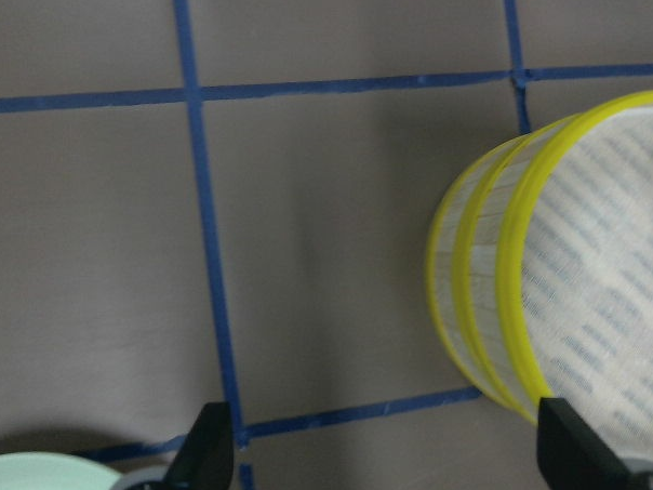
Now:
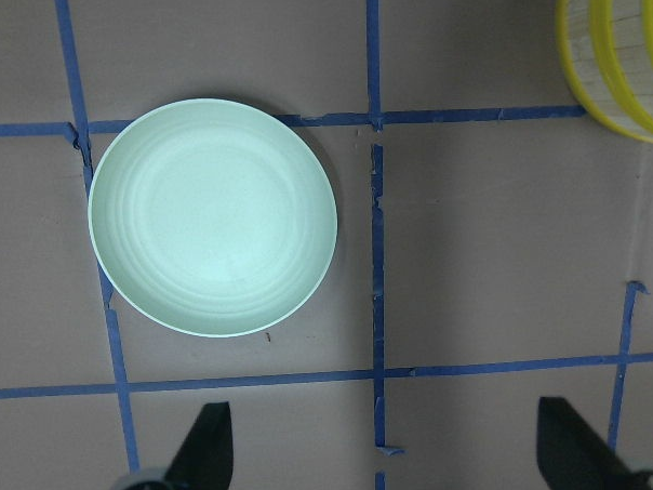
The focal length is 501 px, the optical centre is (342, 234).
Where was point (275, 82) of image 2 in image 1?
[110, 408]
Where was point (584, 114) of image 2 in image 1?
[479, 395]
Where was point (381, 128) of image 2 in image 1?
[246, 443]
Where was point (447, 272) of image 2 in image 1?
out of view
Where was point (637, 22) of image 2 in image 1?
[501, 351]
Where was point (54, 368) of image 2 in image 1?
out of view
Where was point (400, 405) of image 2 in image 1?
out of view
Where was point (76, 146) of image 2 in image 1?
out of view
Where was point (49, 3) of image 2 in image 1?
out of view
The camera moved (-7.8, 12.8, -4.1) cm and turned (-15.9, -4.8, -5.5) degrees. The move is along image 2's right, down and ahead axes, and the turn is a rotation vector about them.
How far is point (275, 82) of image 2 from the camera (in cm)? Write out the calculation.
Same point in image 1: (110, 408)
Lens distortion: small
With the camera's turn undone = (110, 408) rotated by (15.9, 4.8, 5.5) degrees = (161, 241)
Parallax in y = 241 − 82 = 159 px
Pixels from centre = 241 − 234 = 7 px
Depth = (focal length × move down − pixels from centre × move ahead) ÷ parallax = (501 × 12.8 − 7 × (-4.1)) ÷ 159 = (6412.8 − (-28.7)) ÷ 159 = 6441.5 ÷ 159 = 40.5 cm
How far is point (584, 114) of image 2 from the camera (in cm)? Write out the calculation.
Same point in image 1: (479, 395)
Lens distortion: small
With the camera's turn undone = (479, 395) rotated by (15.9, 4.8, 5.5) degrees = (508, 267)
Parallax in y = 267 − 114 = 153 px
Pixels from centre = 267 − 234 = 33 px
Depth = (focal length × move down − pixels from centre × move ahead) ÷ parallax = (501 × 12.8 − 33 × (-4.1)) ÷ 153 = (6412.8 − (-135.3)) ÷ 153 = 6548.1 ÷ 153 = 42.8 cm
